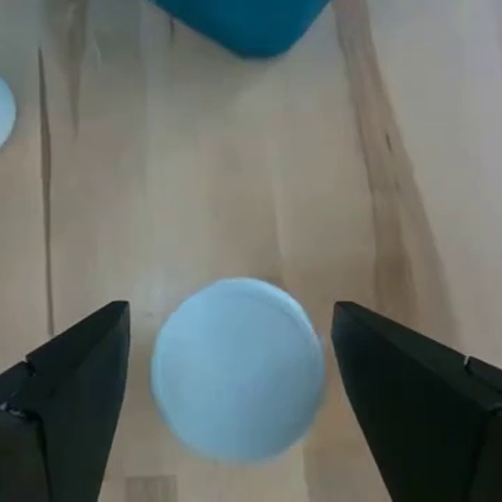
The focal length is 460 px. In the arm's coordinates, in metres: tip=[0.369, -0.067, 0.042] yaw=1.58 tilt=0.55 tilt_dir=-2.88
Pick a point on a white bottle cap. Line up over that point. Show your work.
White bottle cap: at (239, 356)
Spot straight below the gripper: (242, 325)
Gap right in the picture: about 0.000 m
Gap up in the picture: about -0.006 m
Picture right, in the arm's axes = (cos(yaw), sin(yaw)) = (cos(1.58), sin(1.58)) = (-0.009, 1.000)
Picture up, in the arm's axes = (-sin(yaw), cos(yaw)) = (-1.000, -0.009)
Move = gap right * picture right + gap up * picture up = 0.000 * (-0.009, 1.000) + (-0.006) * (-1.000, -0.009) = (0.006, 0.000) m
New position = tip + move = (0.369, -0.067) + (0.006, 0.000) = (0.375, -0.067) m
Length of the move = sqrt(0.006^2 + 0.000^2) = 0.006 m
Lined up before the move (within 0.02 m)? 0.006 < 0.02, so yes
